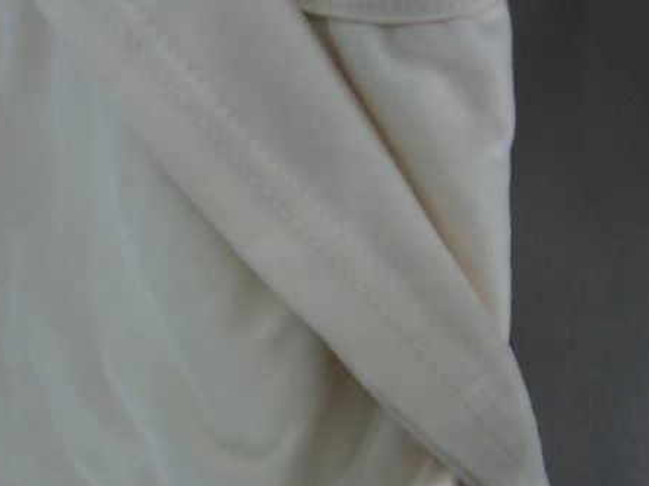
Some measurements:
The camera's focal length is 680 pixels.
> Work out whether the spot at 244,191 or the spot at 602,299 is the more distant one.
The spot at 602,299.
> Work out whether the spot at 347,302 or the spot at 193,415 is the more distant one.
The spot at 193,415.
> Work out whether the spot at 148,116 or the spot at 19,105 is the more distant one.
The spot at 19,105.
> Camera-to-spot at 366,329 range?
5.6 inches.
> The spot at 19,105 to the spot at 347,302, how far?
5.4 inches.
